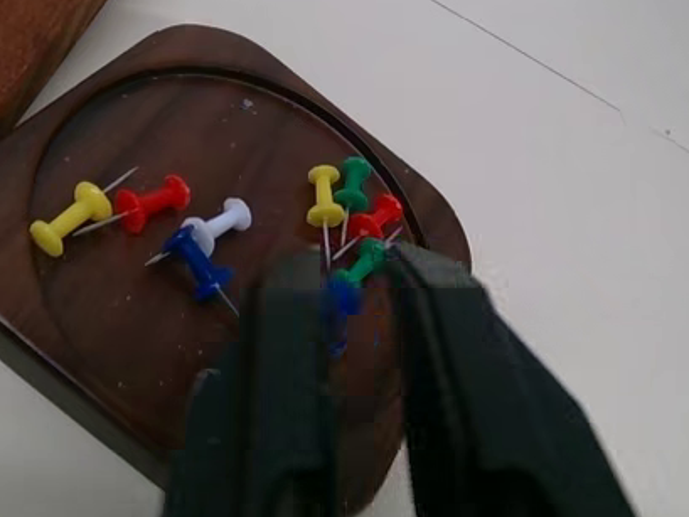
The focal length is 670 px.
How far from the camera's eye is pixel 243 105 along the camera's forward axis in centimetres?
15.0

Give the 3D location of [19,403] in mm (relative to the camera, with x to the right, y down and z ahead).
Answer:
(-53, 24, 105)

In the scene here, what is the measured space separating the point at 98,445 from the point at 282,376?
59 millimetres

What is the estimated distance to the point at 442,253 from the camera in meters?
0.16

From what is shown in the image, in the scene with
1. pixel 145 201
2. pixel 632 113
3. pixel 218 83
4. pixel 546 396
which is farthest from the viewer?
pixel 632 113

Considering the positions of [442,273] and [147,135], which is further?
[147,135]

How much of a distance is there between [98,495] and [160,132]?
71mm

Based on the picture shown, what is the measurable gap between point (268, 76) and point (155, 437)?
0.290 feet

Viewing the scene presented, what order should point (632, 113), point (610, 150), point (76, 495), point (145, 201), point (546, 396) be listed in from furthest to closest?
point (632, 113) → point (610, 150) → point (145, 201) → point (76, 495) → point (546, 396)

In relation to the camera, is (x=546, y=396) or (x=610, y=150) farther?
(x=610, y=150)

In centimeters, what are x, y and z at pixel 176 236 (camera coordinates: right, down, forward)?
(-3.1, -0.4, 12.1)

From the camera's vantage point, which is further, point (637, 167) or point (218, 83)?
point (637, 167)

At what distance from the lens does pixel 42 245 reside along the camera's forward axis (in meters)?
0.11

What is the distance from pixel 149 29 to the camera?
14.9cm

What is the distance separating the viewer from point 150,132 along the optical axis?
133 mm

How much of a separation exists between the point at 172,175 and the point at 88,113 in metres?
0.02

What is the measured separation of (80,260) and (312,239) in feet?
0.17

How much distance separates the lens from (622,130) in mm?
243

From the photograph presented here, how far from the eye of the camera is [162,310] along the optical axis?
0.12 metres

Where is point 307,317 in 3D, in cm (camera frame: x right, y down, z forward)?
(-0.4, 0.6, 7.3)

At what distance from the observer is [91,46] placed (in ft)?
0.46

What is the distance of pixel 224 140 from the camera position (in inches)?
5.63

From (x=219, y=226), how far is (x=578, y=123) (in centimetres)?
15.1
